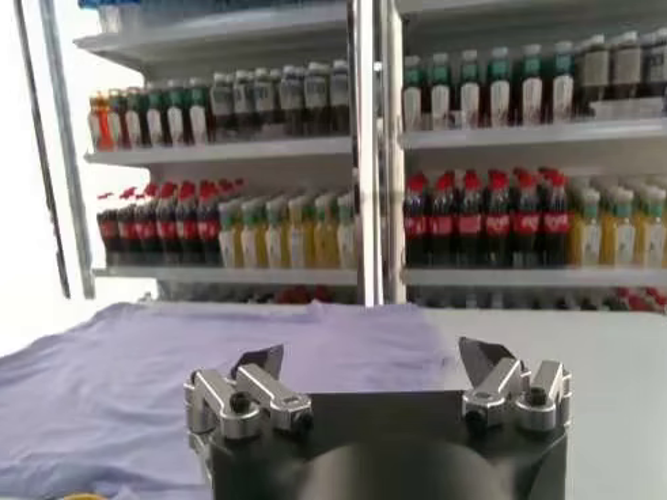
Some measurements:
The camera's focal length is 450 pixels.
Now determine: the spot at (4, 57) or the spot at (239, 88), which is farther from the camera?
the spot at (4, 57)
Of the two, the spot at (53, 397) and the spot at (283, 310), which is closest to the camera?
the spot at (53, 397)
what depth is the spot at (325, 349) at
0.463 m
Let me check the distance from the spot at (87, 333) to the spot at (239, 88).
0.522 m
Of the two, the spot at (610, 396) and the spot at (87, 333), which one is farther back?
the spot at (87, 333)
